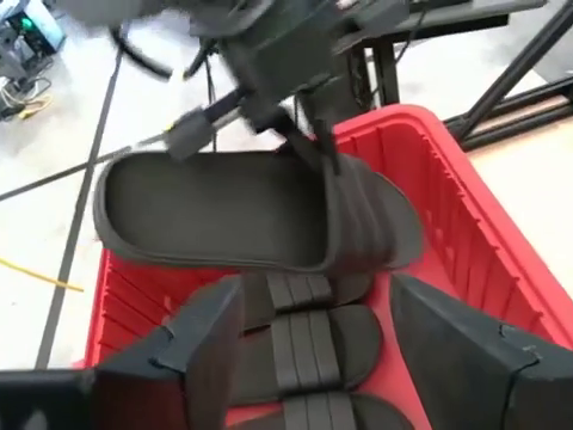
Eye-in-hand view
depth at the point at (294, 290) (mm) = 498
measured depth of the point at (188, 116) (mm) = 250
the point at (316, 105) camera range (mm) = 270
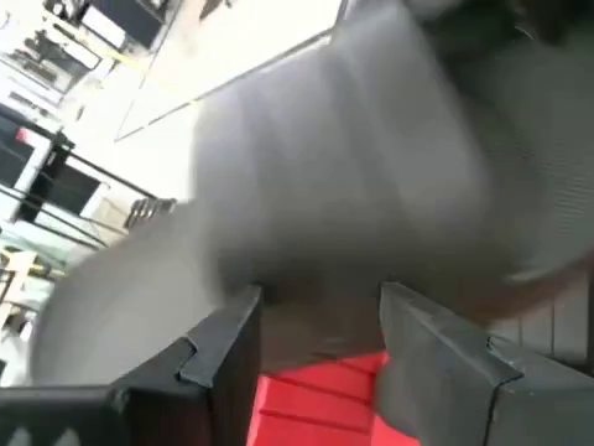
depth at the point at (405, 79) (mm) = 125
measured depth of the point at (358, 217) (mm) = 118
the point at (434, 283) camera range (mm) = 122
